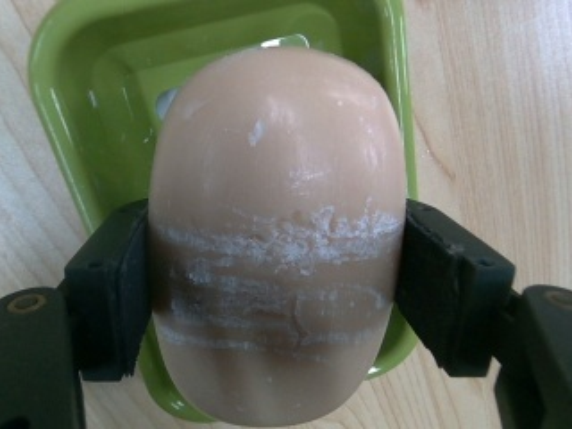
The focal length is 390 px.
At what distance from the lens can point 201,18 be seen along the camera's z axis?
4.17 inches

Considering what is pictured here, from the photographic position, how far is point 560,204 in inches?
6.90

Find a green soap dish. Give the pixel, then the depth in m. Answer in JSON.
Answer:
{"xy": [95, 88], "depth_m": 0.105}

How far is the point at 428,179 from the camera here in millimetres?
158

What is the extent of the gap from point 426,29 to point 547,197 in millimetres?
90

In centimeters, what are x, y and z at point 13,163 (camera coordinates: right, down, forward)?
(-9.0, -1.7, 12.0)

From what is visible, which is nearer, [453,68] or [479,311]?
[479,311]

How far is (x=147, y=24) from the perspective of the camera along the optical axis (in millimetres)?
96

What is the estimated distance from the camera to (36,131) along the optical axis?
0.118 m

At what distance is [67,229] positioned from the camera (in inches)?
5.14

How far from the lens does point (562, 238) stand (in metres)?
0.181

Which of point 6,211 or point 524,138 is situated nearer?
point 6,211

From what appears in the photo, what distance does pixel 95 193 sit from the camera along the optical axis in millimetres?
97

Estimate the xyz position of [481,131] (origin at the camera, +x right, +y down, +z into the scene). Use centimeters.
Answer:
(7.4, -3.2, 15.5)

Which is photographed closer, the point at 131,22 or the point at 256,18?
the point at 131,22

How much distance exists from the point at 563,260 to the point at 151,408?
0.635 feet

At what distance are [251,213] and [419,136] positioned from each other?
0.106 meters

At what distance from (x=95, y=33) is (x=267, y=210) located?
0.065 metres
